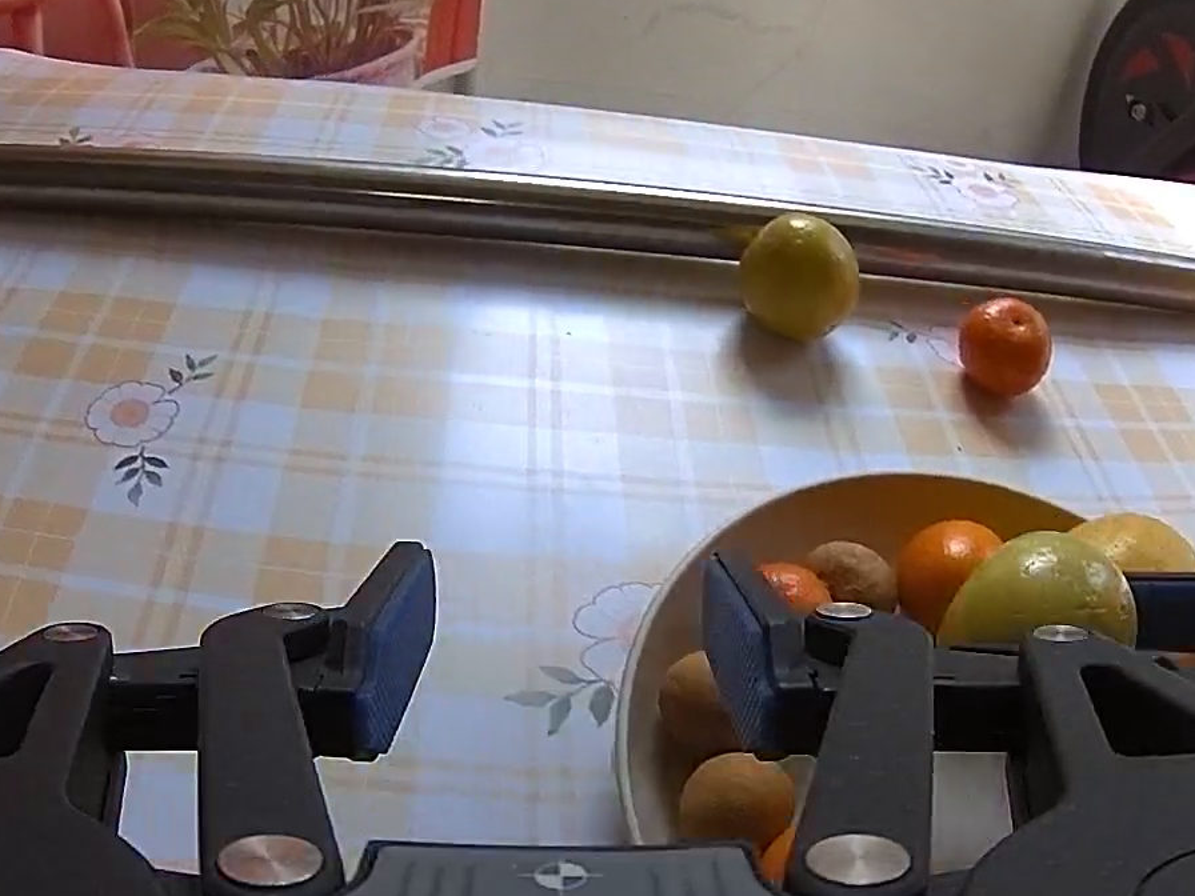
### In the camera view, does sliding the small orange at (1003, 347) away from the loose yellow-green fruit at (798, 275) mean moving it right or left?
right

### To approach the loose yellow-green fruit at (798, 275) from the side facing the small orange at (1003, 347), do I come in from the right or left, in the camera view?
right

